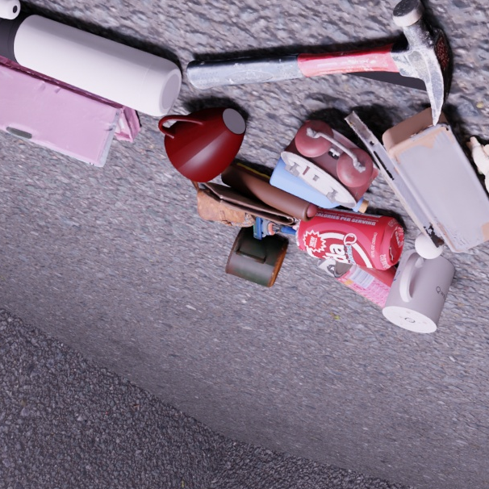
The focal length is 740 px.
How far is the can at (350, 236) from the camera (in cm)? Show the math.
Edge pixels: (297, 228), (403, 247)
Physical span: about 15.3 cm
Span in the image = sqrt((403 - 297)^2 + (247 - 228)^2) = 108 px
Depth = focal length * physical span / span in the image = 740 * 15.3 / 108 = 104.8 cm
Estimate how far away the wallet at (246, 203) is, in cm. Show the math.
Edge pixels: (199, 183), (289, 225)
Physical span: about 14.2 cm
Span in the image = sqrt((289 - 199)^2 + (225 - 183)^2) = 99 px
Depth = focal length * physical span / span in the image = 740 * 14.2 / 99 = 106.1 cm
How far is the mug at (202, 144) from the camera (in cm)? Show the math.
Edge pixels: (158, 127), (246, 127)
Physical span: about 11.1 cm
Span in the image = 246 - 158 = 88 px
Depth = focal length * physical span / span in the image = 740 * 11.1 / 88 = 93.3 cm
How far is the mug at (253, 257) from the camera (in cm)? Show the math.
Edge pixels: (275, 234), (258, 284)
Physical span: about 8.7 cm
Span in the image = sqrt((275 - 258)^2 + (284 - 234)^2) = 53 px
Depth = focal length * physical span / span in the image = 740 * 8.7 / 53 = 121.5 cm
